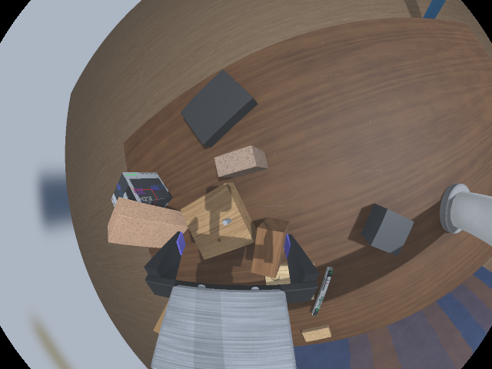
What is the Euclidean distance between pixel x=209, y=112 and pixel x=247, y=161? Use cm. Roughly 12.6 centimeters
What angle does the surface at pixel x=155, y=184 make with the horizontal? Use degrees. Roughly 90 degrees
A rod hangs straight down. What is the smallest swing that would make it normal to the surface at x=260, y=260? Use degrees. Roughly 0 degrees
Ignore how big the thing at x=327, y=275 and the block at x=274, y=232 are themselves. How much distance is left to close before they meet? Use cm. Roughly 7.8 centimeters
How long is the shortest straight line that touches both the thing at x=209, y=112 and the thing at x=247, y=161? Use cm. Roughly 4.9 centimeters
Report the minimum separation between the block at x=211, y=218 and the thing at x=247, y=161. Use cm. Roughly 1.2 centimeters
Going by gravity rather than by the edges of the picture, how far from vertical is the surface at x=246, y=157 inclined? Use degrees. Roughly 90 degrees
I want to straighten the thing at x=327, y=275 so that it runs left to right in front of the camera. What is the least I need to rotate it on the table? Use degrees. Roughly 84 degrees
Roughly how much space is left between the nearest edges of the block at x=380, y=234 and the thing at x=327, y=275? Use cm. Roughly 7.2 centimeters
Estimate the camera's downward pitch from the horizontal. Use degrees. Roughly 70 degrees
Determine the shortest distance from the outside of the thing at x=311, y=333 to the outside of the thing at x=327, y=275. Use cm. Roughly 4.5 centimeters
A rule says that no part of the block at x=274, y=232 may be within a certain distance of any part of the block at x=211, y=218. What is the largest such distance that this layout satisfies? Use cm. Roughly 0.9 centimeters
